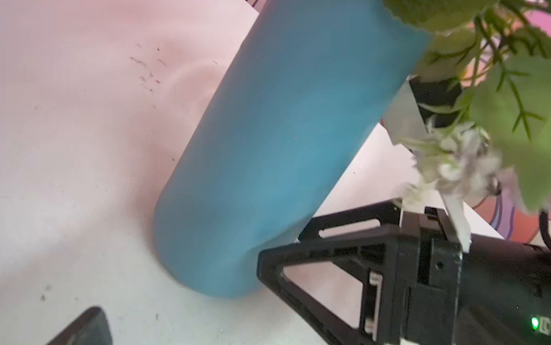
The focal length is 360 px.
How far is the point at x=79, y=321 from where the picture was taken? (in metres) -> 0.092 metres
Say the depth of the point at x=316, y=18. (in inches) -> 5.9 inches
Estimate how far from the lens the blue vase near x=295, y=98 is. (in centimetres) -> 16.8 centimetres
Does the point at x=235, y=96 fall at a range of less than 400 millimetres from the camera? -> yes
